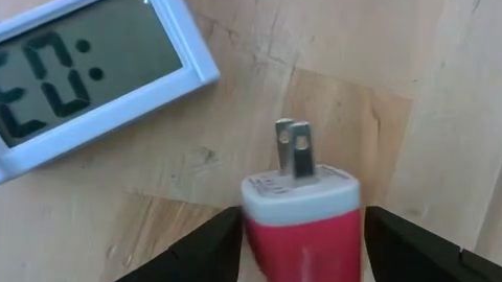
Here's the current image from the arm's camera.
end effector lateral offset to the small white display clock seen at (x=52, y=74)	left 62 millimetres
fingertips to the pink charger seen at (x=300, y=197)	30 millimetres
